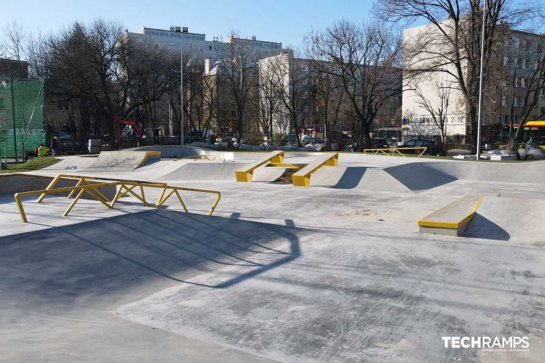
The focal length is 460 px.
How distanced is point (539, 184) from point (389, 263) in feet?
44.5

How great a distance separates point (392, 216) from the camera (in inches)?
471

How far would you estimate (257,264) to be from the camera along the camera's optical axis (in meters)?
7.91

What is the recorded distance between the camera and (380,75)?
112 feet

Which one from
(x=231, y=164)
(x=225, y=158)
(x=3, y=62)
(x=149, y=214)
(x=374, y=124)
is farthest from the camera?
(x=374, y=124)

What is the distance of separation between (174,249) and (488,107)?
40005mm

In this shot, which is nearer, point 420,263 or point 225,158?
point 420,263

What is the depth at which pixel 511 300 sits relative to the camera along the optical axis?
600cm

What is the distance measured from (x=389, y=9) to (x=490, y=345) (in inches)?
1192

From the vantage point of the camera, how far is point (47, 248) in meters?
7.23

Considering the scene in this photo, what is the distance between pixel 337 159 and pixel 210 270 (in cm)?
1535

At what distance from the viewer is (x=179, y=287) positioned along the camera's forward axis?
6.76 metres

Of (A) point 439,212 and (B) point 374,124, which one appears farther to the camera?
(B) point 374,124

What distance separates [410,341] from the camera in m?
4.71

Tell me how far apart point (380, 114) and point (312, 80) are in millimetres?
25622

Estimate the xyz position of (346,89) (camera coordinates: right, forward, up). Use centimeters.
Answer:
(602, 3716, 749)

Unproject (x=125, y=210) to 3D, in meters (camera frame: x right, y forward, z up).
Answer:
(-3.23, 10.05, -0.65)

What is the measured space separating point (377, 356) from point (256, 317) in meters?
1.62

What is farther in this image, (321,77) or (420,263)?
(321,77)

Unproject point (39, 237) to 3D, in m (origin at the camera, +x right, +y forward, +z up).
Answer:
(-3.81, 7.46, -0.91)

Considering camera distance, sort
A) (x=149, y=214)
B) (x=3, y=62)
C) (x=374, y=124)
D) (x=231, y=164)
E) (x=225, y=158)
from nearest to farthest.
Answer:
(x=149, y=214), (x=231, y=164), (x=225, y=158), (x=3, y=62), (x=374, y=124)

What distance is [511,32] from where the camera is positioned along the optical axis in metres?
28.7

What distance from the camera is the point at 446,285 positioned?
6.56 metres
